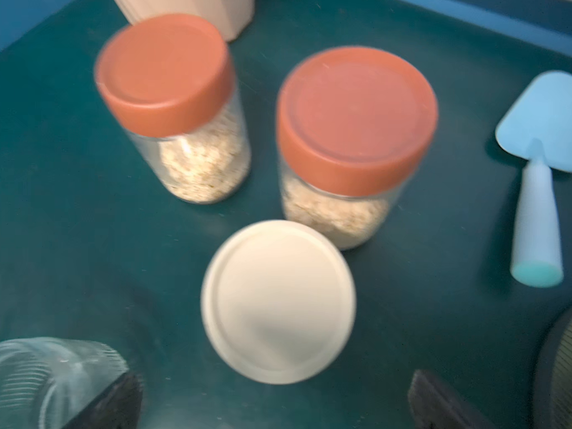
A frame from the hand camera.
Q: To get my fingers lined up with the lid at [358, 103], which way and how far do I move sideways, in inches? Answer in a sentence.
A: The lateral move that lines the hand up with the lid at [358, 103] is 1.8 inches right.
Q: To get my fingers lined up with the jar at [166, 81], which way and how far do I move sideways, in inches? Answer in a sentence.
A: The lateral move that lines the hand up with the jar at [166, 81] is 2.4 inches left.
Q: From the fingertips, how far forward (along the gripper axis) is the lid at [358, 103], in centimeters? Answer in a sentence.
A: For the fingertips to be even with the lid at [358, 103], the arm must advance 9.4 centimeters.
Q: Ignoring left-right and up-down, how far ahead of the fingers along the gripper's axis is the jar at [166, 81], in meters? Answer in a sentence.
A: Ignoring sideways offset, the jar at [166, 81] is ahead of the fingertips along the tool axis by 0.116 meters.
